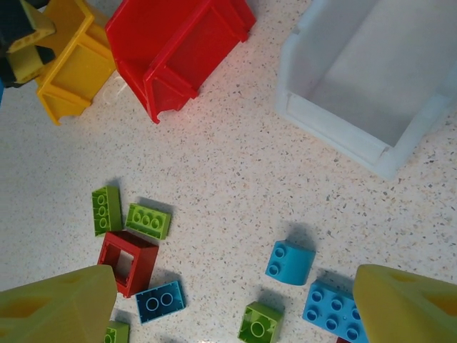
**If a grasp were aimed at the exact centre of this view, on which side of the gripper would the green brick at (150, 221) be, left or right?**
left

**Would the white plastic bin at (367, 82) get closer to the centre if the camera's view shifted left?**
no

